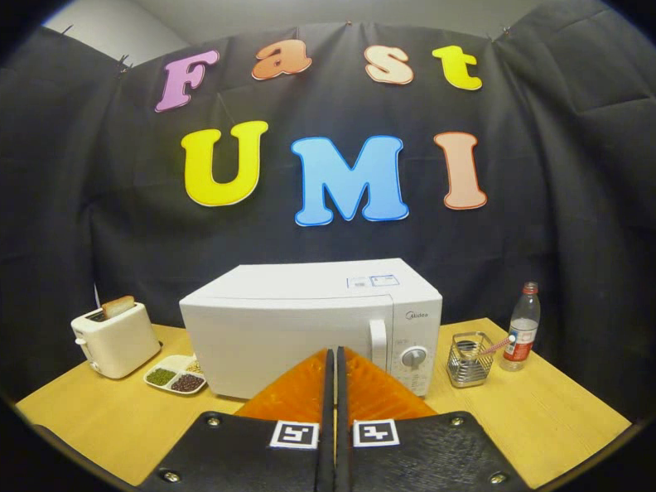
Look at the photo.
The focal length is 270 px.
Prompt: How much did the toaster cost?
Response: Can't tell from the photo

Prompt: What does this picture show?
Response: A robot gripper faces a wooden table holding a microwave, a toaster with bread, a divided dish of beans, a wire basket and a bottle, with colorful letters spelling "Fast UMI" on a black curtain behind.

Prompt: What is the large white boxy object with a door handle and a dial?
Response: A microwave

Prompt: Give the depth of the white microwave at (299,322) relative to the camera. (Unit: cm)
Response: Approx. 36.1 cm

